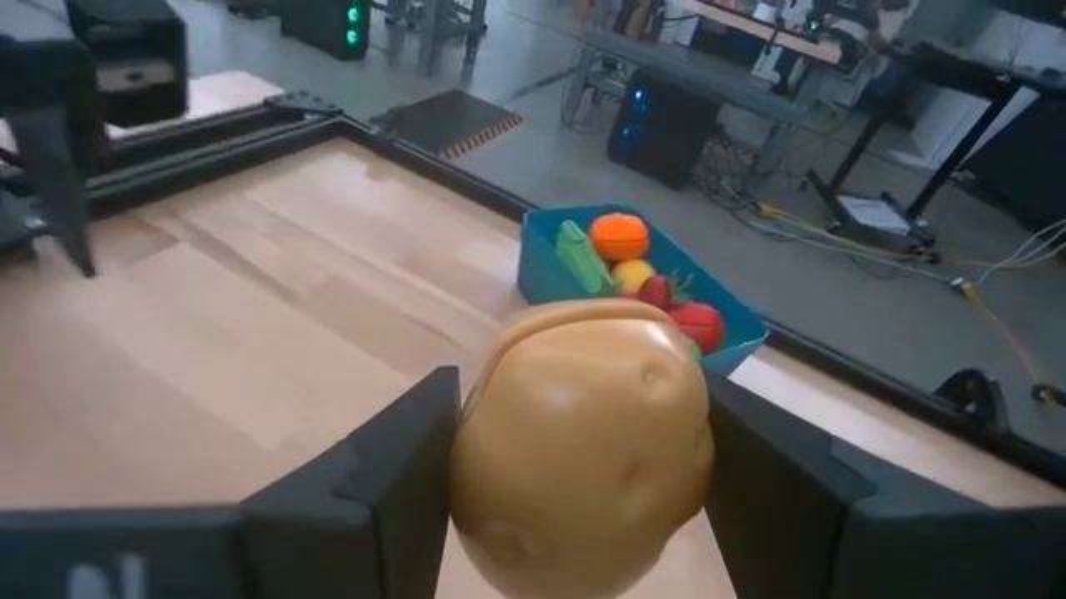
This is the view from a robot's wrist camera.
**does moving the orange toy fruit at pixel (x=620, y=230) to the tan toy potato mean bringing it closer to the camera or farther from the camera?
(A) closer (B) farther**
(A) closer

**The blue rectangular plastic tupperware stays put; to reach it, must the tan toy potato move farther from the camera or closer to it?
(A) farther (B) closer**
(A) farther

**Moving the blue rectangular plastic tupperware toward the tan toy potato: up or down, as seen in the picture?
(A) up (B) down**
(B) down

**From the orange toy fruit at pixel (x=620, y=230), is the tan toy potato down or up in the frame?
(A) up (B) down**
(B) down

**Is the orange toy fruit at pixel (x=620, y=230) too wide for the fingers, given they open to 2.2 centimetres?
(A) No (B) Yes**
(B) Yes

